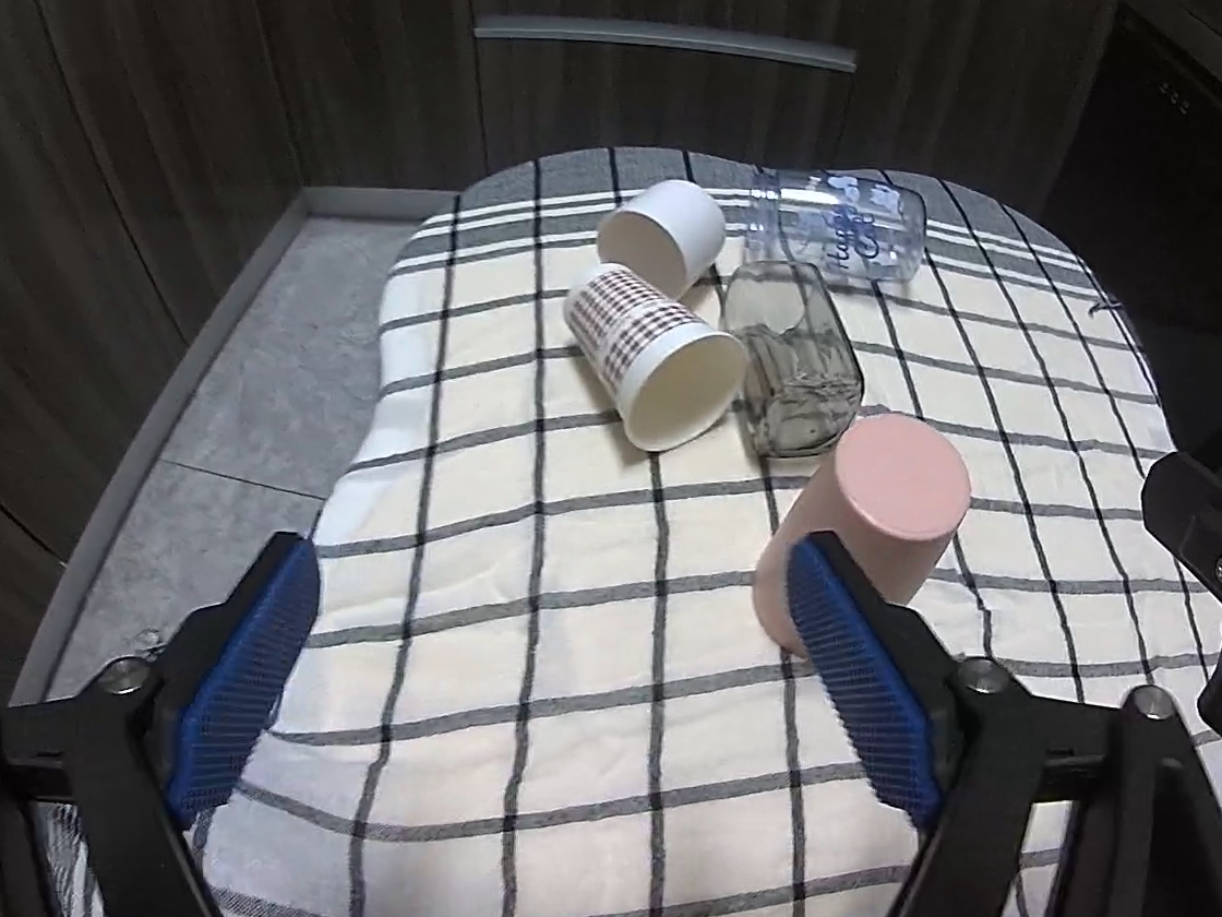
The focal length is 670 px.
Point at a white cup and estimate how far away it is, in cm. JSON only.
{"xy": [672, 370], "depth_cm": 32.1}
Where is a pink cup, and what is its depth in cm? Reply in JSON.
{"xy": [890, 488], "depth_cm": 21.8}
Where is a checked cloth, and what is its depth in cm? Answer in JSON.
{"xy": [546, 789], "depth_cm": 24.0}
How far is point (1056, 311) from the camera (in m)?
0.425
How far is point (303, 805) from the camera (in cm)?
21.9
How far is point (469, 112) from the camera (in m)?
1.084
